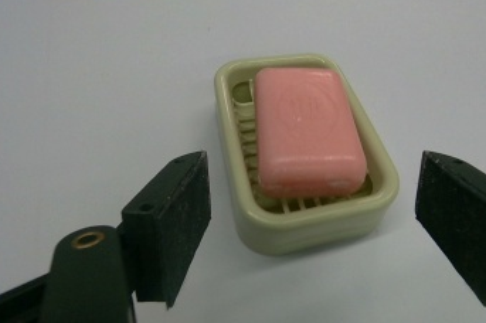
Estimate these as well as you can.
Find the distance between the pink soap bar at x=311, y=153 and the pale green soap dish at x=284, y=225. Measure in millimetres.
About 37mm
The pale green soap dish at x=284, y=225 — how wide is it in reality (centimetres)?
About 8.5cm
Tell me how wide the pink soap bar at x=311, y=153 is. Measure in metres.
About 0.052m
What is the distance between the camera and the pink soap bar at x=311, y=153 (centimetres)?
About 15.1cm
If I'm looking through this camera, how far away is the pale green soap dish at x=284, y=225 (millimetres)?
About 141mm
